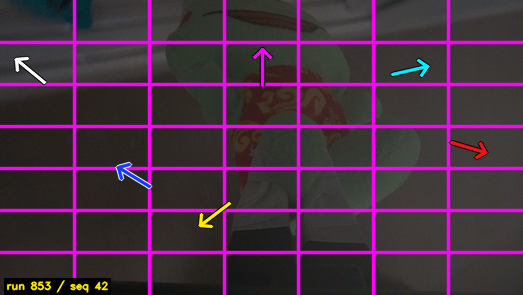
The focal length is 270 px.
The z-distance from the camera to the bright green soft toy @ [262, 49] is 17.6 cm.
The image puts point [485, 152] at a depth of 108.6 cm.
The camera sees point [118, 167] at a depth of 52.1 cm.
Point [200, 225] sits 59.8 cm from the camera.
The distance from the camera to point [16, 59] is 39.0 cm.
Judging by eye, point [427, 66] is 88.6 cm from the camera.
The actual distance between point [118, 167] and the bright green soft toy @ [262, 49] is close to 45.6 cm.
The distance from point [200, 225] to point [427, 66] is 88.0 cm.
